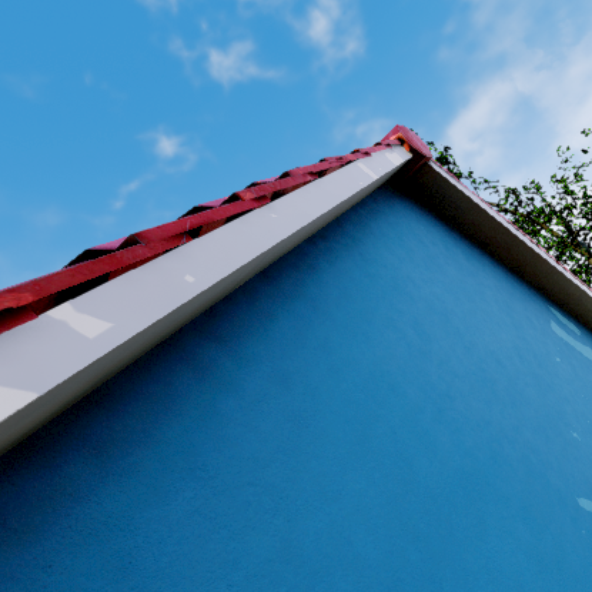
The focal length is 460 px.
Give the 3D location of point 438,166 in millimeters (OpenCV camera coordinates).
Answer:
(1247, -1136, 3809)

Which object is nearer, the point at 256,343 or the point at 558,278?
the point at 256,343

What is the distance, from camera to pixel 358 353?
2030 millimetres

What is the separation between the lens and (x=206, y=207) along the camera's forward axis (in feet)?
5.43

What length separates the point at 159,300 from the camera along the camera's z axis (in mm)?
1131

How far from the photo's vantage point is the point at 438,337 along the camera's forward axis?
2.59 metres

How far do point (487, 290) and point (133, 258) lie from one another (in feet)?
10.3

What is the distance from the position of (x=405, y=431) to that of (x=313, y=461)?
0.55m

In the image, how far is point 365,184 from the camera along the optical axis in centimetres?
245

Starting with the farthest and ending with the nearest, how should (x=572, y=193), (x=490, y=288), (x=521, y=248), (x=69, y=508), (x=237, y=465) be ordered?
(x=572, y=193), (x=521, y=248), (x=490, y=288), (x=237, y=465), (x=69, y=508)

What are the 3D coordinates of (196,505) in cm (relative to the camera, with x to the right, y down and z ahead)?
(-25, 52, 123)

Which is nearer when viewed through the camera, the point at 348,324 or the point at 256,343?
the point at 256,343

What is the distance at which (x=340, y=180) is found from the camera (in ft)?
7.41

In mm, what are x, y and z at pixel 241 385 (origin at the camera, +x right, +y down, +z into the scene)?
(-171, 286, 1533)

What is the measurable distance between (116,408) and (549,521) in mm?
2085

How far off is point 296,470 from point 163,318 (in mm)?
672

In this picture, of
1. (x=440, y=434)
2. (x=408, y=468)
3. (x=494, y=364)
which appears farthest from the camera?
(x=494, y=364)

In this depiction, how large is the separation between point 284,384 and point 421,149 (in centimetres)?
261

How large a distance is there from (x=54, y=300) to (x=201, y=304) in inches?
15.9

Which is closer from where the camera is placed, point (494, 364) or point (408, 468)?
point (408, 468)

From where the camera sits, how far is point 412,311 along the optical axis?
2581mm

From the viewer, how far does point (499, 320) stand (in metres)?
3.38

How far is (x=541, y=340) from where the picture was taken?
372 cm
